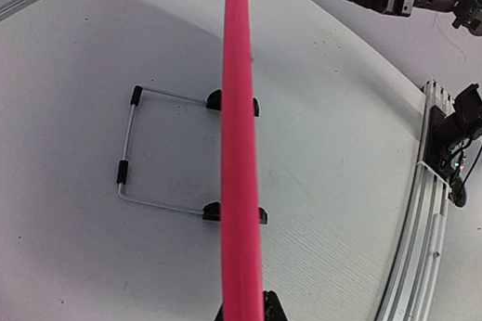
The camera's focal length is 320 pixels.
Q: Under 10 cm from my fingertips to the red strip? True or false?
A: True
